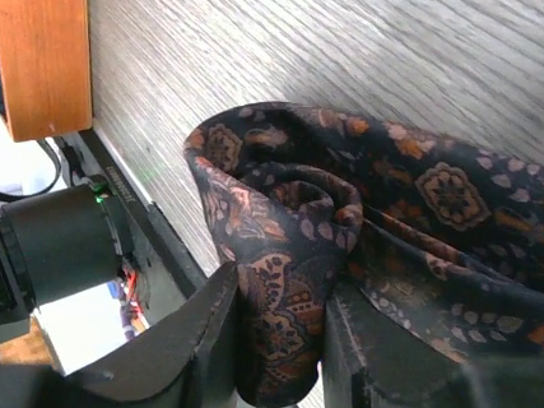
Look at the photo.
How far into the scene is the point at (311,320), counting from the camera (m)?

0.123 metres

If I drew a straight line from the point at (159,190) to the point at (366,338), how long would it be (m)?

0.218 metres

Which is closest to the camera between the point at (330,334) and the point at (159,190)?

the point at (330,334)

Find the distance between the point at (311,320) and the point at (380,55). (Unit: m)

0.067 metres

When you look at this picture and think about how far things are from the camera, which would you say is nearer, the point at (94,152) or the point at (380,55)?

the point at (380,55)

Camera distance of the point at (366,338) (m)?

0.091 metres

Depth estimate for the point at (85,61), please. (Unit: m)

0.322 metres

